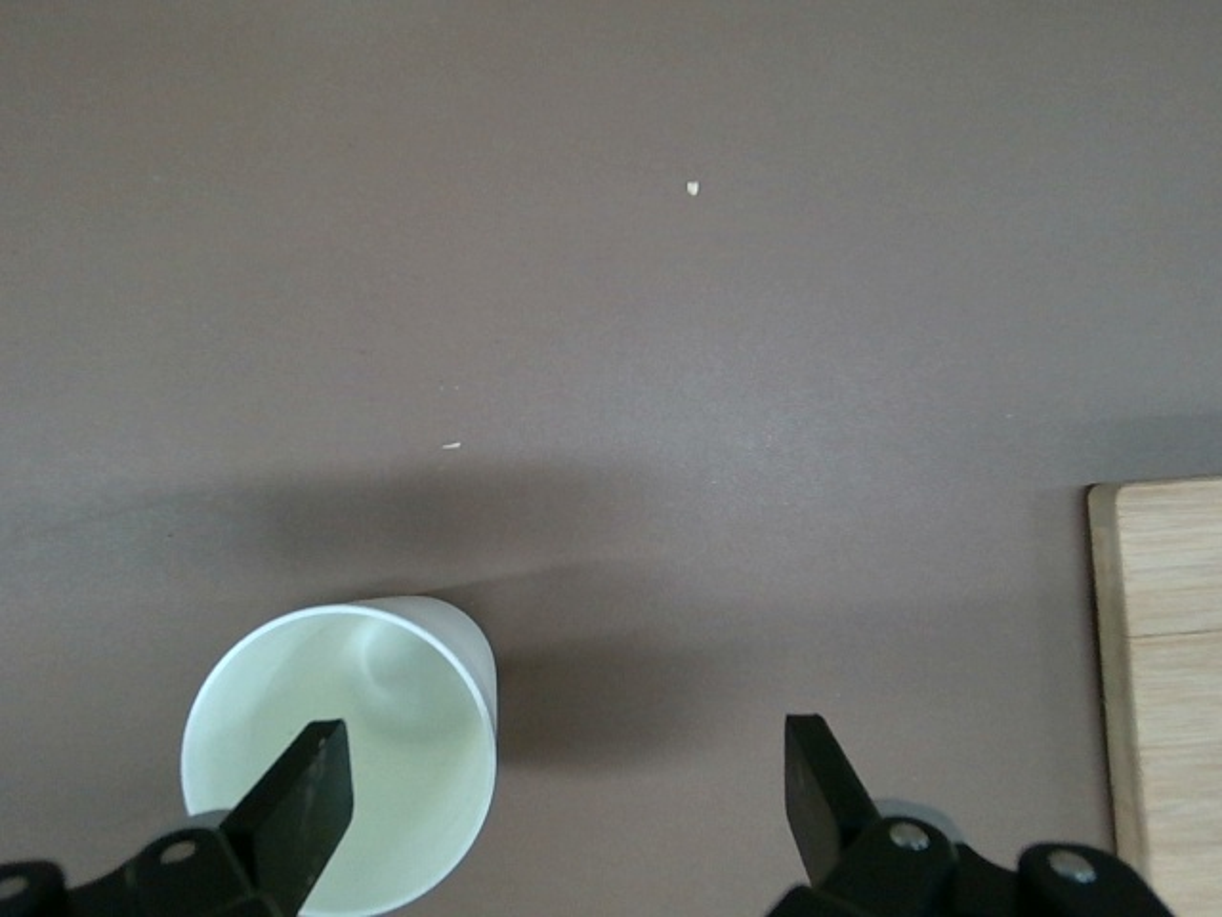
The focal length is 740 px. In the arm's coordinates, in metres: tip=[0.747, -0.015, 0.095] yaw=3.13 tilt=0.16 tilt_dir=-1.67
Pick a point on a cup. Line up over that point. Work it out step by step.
Cup: pixel (401, 667)
Where the gripper would land: (578, 644)
Gap right in the picture ≈ -0.062 m
Gap up in the picture ≈ -0.008 m
Picture right, in the arm's axes = (cos(yaw), sin(yaw)) = (cos(3.13), sin(3.13)) = (-1.000, 0.012)
Picture up, in the arm's axes = (-sin(yaw), cos(yaw)) = (-0.012, -1.000)
Move = gap right · picture right + gap up · picture up = -0.062 · (-1.000, 0.012) + (-0.008) · (-0.012, -1.000) = (0.062, 0.007) m
New position = tip + move = (0.747, -0.015) + (0.062, 0.007) = (0.809, -0.008) m
Length of the move = √(0.062² + 0.007²) = 0.062 m
Lined up already (within 0.02 m)? 0.062 ≥ 0.02, so no
